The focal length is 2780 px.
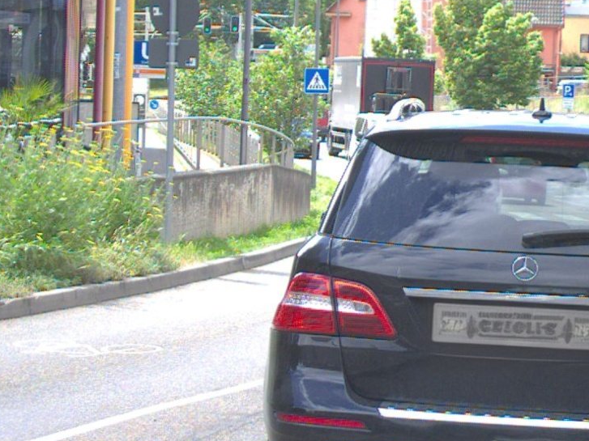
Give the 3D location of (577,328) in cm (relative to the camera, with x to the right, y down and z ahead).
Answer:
(94, 36, 927)

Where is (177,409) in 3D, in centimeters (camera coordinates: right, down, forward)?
(-67, 108, 1596)

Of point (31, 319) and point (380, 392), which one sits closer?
point (380, 392)

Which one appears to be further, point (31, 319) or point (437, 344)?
point (31, 319)

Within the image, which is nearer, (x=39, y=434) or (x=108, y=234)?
(x=39, y=434)

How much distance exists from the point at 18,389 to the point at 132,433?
2.32m

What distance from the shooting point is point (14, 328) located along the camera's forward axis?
2122 centimetres

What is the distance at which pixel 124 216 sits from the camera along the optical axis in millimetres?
25300

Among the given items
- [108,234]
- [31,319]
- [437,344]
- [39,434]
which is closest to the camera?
[437,344]

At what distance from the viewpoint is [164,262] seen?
26961 mm

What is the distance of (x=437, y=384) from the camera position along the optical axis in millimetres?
9360

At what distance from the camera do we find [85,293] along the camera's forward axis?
23.7 m

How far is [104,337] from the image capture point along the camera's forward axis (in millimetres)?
21088

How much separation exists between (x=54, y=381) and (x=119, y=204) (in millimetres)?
7682

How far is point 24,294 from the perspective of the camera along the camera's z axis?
73.7 feet

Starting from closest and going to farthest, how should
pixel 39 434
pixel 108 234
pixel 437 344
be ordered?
pixel 437 344
pixel 39 434
pixel 108 234

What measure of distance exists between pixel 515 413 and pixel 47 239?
51.5ft

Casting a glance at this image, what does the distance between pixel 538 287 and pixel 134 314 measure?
47.8 feet

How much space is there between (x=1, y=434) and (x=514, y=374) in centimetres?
564

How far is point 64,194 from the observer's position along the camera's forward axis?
983 inches

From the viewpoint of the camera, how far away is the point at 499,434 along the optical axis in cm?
916

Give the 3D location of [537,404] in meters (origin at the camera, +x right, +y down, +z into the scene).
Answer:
(0.80, 0.61, 9.19)

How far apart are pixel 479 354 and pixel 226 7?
2185 centimetres
